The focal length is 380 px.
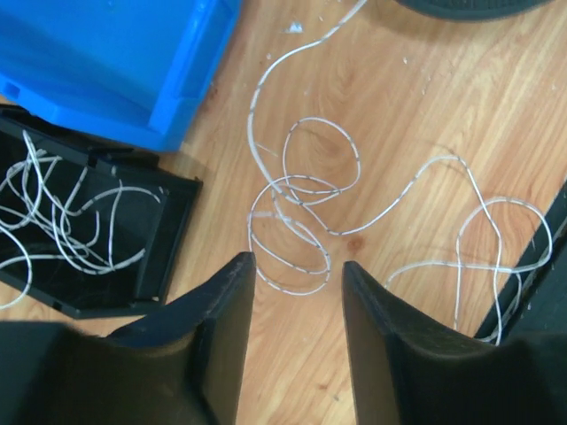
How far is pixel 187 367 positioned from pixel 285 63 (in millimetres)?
274

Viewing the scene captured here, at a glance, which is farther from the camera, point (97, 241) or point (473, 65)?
point (97, 241)

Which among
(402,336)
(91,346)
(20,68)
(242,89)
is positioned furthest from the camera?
(242,89)

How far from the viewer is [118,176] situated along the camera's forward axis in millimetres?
258

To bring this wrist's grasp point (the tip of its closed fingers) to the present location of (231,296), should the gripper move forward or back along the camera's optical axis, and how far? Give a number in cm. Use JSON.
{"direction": "back", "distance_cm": 4.8}

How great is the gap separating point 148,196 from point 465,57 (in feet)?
0.882

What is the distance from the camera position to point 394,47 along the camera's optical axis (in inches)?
10.87

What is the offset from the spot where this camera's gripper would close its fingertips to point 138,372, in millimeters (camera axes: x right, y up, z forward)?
(-24, 0, -101)

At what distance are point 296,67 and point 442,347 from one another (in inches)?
10.50

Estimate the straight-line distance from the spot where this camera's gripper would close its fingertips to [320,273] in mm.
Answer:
171

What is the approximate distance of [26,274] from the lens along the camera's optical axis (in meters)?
0.291

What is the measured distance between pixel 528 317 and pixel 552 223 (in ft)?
0.243

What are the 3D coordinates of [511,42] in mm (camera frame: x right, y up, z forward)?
(159, 119, 258)

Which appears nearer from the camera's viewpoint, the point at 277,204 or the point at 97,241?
the point at 277,204

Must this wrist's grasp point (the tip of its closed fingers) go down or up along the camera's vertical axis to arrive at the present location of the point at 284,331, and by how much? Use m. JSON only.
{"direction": "down", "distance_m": 0.083}

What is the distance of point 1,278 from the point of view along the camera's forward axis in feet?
0.949

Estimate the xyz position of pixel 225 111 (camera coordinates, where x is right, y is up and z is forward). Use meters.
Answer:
(-0.047, 0.082, 0.313)

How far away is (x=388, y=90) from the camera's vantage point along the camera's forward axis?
0.282m

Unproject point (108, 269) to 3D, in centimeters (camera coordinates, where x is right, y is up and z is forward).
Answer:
(-14.3, -4.7, 31.7)

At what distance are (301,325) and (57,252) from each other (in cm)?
21.5

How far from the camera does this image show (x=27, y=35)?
337 millimetres

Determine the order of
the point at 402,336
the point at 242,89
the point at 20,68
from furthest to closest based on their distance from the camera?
the point at 242,89 > the point at 20,68 > the point at 402,336

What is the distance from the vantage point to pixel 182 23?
0.307 metres

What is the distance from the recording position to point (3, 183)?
0.330 metres

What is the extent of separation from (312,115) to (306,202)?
68mm

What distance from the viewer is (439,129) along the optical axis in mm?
277

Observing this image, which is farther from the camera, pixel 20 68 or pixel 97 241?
pixel 97 241
